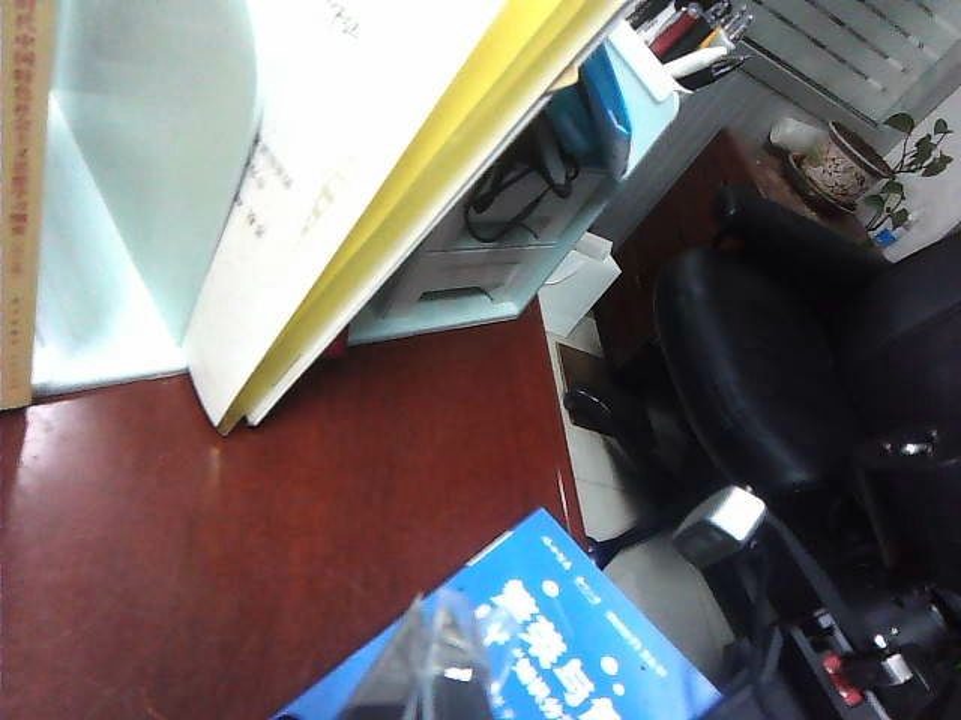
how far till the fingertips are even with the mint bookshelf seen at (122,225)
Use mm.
To be level with the mint bookshelf seen at (122,225), the gripper must still advance 276mm.
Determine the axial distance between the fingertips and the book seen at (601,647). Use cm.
The fingertips would draw even with the book seen at (601,647) after a forward move of 16cm.
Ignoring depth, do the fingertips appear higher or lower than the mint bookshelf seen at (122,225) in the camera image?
The fingertips are lower in the camera image.
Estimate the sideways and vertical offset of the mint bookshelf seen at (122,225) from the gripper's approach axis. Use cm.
The alignment correction needed for the mint bookshelf seen at (122,225) in the gripper frame is 18cm to the left and 3cm down.
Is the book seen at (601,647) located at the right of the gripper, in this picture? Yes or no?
Yes.
